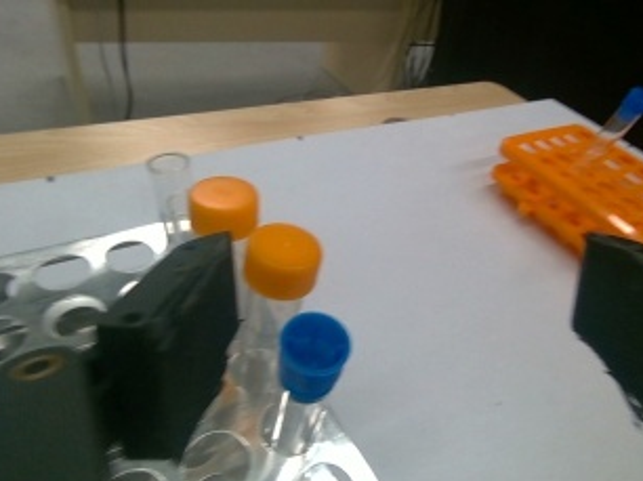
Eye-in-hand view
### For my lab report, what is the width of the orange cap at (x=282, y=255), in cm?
2.0 cm or so.

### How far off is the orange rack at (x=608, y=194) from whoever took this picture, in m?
That's 0.354 m.

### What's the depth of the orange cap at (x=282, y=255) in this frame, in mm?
Somewhere near 120 mm.

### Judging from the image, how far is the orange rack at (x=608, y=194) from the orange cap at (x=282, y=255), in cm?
It comes to 32.0 cm.

